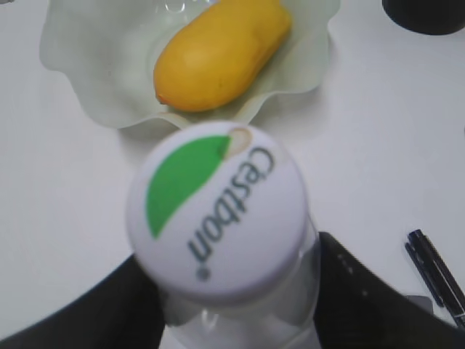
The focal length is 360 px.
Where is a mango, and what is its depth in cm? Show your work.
Pixel: (222, 50)
Opposite edges: (195, 19), (248, 87)
Size in pixels = √((248 − 195)² + (87 − 19)²) = 86 px
True size ≈ 6.1 cm
Distance = focal length × true size / size in pixels = 360 × 6.1 / 86 = 25.5 cm
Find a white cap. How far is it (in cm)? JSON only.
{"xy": [218, 210], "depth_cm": 6.4}
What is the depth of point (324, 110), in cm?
27.6
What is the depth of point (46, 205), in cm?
25.4
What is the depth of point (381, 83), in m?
0.28
